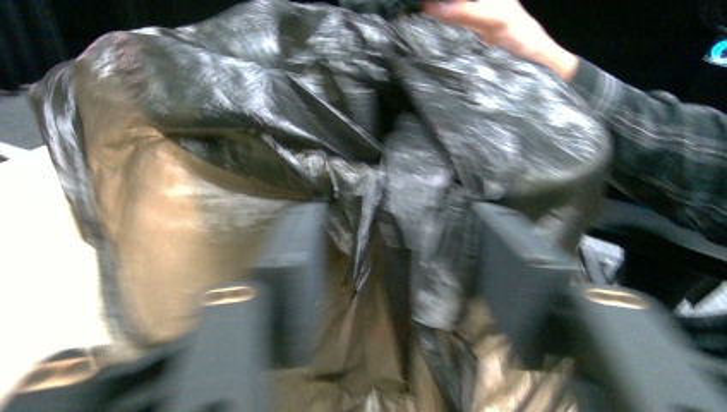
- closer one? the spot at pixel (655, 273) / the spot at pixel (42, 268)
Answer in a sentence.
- In the depth comparison of the spot at pixel (655, 273) and the spot at pixel (42, 268), the closer one is the spot at pixel (42, 268).
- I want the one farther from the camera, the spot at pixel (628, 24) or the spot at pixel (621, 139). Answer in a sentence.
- In terms of distance to the camera, between the spot at pixel (628, 24) and the spot at pixel (621, 139) the larger belongs to the spot at pixel (628, 24).
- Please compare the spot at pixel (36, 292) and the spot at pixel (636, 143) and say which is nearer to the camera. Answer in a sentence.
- In this photo, of the spot at pixel (36, 292) and the spot at pixel (636, 143), the one closer to the camera is the spot at pixel (36, 292).
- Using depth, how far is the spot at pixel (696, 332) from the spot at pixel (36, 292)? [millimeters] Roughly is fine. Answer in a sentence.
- The spot at pixel (696, 332) and the spot at pixel (36, 292) are 618mm apart.
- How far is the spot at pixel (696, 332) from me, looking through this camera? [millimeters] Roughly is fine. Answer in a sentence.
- From where the picture was taken, the spot at pixel (696, 332) is about 392mm away.
